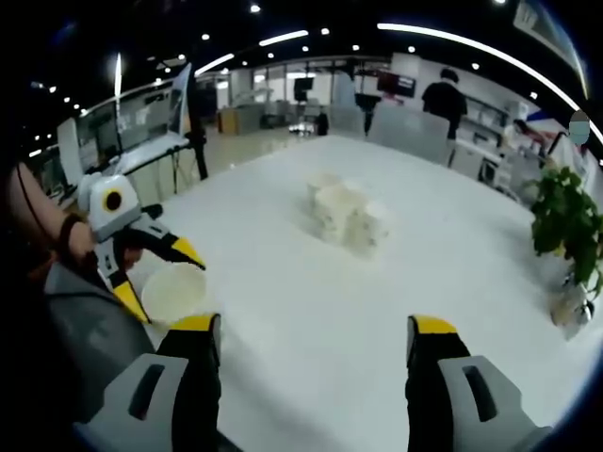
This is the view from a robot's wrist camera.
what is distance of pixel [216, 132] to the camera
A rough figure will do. 460 cm
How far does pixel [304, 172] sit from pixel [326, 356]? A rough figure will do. 54 cm
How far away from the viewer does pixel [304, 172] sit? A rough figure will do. 63 cm
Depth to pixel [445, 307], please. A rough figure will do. 25 cm
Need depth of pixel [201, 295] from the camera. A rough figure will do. 16 cm
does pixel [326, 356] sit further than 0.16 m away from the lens yes
